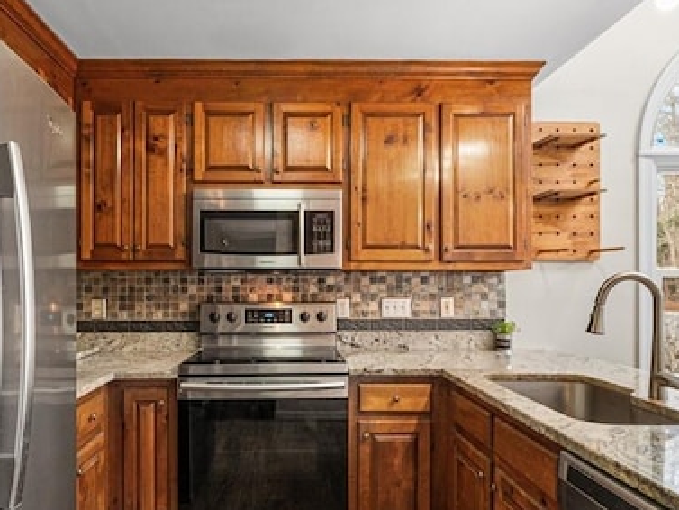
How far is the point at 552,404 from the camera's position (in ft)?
8.01

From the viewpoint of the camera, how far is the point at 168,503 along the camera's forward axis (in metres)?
2.43

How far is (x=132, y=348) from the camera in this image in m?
3.04

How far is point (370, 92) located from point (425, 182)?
1.77 ft

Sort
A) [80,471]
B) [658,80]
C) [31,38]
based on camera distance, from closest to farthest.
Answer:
1. [80,471]
2. [31,38]
3. [658,80]

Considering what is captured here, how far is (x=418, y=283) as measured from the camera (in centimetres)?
324

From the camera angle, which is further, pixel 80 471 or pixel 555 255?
pixel 555 255

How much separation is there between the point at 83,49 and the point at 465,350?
247cm

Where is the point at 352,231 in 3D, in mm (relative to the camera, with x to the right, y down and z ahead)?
(57, -114, 2934)

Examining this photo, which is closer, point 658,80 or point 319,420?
point 319,420

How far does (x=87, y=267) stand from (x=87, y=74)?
0.97m

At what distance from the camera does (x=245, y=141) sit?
2.90 m

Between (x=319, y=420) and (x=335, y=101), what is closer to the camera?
(x=319, y=420)

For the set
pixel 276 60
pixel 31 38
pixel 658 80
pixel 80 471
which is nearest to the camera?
pixel 80 471

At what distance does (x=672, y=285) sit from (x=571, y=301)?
0.69 m

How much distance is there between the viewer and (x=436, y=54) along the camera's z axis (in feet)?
9.52

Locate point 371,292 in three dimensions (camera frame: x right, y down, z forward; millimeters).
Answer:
(174, 217, 3205)

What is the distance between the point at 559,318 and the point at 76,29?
2924 mm

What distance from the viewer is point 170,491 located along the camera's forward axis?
2.44 metres

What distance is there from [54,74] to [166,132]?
56 cm

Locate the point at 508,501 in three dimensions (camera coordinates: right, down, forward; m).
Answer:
(0.54, 0.80, 1.84)

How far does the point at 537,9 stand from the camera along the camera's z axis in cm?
249

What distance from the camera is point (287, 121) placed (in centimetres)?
293
